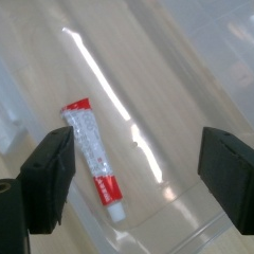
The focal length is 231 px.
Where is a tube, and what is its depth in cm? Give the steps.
Position in the image: (94, 151)
Opposite edges: (73, 102), (125, 216)
Span in pixels = sqrt((125 - 73)^2 + (216 - 102)^2) = 125 px
Physical span: about 13.0 cm
Depth = focal length * physical span / span in pixels = 231 * 13.0 / 125 = 24.0 cm
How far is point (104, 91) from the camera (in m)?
0.26
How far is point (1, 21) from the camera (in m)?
0.27
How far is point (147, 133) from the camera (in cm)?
25.6
